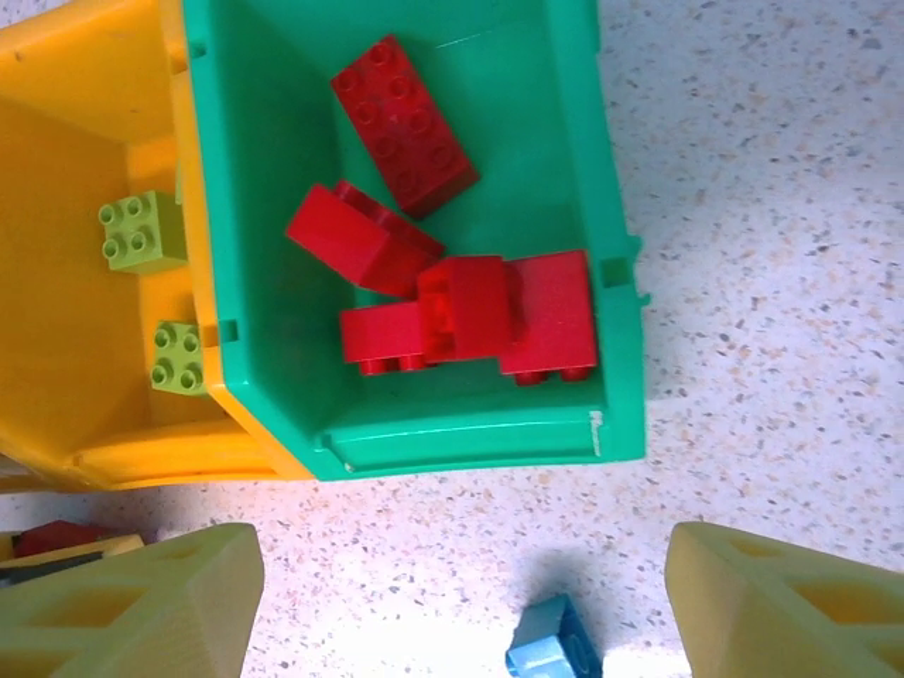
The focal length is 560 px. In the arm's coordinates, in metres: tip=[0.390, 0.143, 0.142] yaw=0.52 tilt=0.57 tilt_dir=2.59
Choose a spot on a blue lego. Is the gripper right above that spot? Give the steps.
Blue lego: pixel (551, 643)
Going straight down, the gripper lands at: (545, 458)
Error right in the picture ≈ -0.001 m
Error up in the picture ≈ -0.065 m
Picture right, in the arm's axes = (cos(yaw), sin(yaw)) = (cos(0.52), sin(0.52)) = (0.868, 0.497)
Picture up, in the arm's axes = (-sin(yaw), cos(yaw)) = (-0.497, 0.868)
Move = error right * picture right + error up * picture up = -0.001 * (0.868, 0.497) + (-0.065) * (-0.497, 0.868) = (0.031, -0.057) m
Target = tip + move = (0.390, 0.143) + (0.031, -0.057) = (0.421, 0.086) m
Length of the move = sqrt(0.031^2 + (-0.057)^2) = 0.065 m
Lined up (within 0.02 m)? 0.065 >= 0.02, so no
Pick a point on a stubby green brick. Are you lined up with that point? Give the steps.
Stubby green brick: pixel (143, 225)
Going straight down, the gripper lands at: (545, 458)
Error right in the picture ≈ -0.184 m
Error up in the picture ≈ 0.096 m
Picture right, in the arm's axes = (cos(yaw), sin(yaw)) = (cos(0.52), sin(0.52)) = (0.868, 0.497)
Picture up, in the arm's axes = (-sin(yaw), cos(yaw)) = (-0.497, 0.868)
Move = error right * picture right + error up * picture up = -0.184 * (0.868, 0.497) + 0.096 * (-0.497, 0.868) = (-0.207, -0.008) m
Target = tip + move = (0.390, 0.143) + (-0.207, -0.008) = (0.183, 0.135) m
Length of the move = sqrt((-0.207)^2 + (-0.008)^2) = 0.207 m
Lined up (within 0.02 m)? 0.207 >= 0.02, so no
